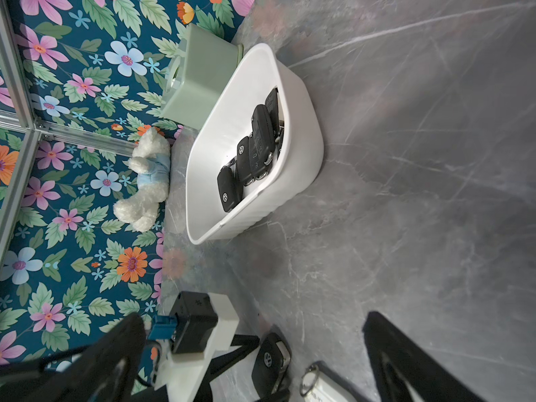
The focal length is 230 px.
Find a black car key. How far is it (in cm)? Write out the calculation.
Location: (243, 163)
Opposite edges: (240, 141), (246, 185)
Size in the image = √((246 − 240)² + (185 − 141)²) = 44 px
Real size ≈ 6.4 cm
Distance from the camera = focal length × real size / size in the image = 230 × 6.4 / 44 = 33.5 cm
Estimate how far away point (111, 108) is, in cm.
67.7
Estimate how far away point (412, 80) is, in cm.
16.8
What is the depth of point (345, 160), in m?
0.208
